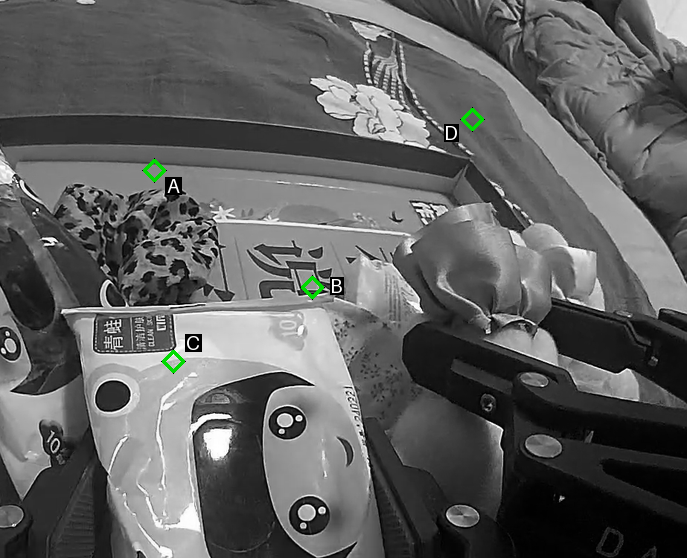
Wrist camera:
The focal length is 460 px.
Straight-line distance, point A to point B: 0.108 m.
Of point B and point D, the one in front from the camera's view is point B.
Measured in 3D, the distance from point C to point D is 0.437 m.
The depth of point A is 0.227 m.
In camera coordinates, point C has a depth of 0.102 m.
